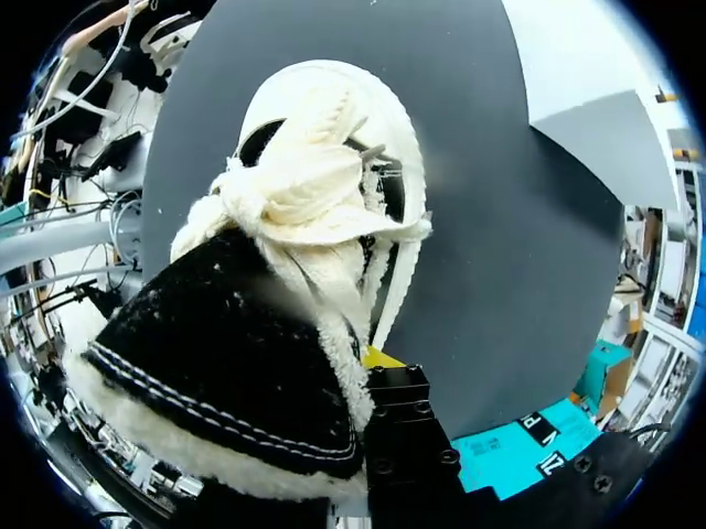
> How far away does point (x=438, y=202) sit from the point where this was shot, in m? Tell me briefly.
It's about 0.171 m away.
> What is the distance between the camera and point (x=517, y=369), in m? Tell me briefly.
Looks like 0.214 m.
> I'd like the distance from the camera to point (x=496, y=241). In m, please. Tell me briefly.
0.181 m.
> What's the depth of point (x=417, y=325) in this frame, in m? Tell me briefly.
Maybe 0.192 m.
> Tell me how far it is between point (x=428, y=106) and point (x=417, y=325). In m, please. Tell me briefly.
Just about 0.188 m.
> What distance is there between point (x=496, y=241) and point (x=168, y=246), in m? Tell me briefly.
Just about 0.301 m.
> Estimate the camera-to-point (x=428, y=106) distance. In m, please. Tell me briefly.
Looks like 0.154 m.
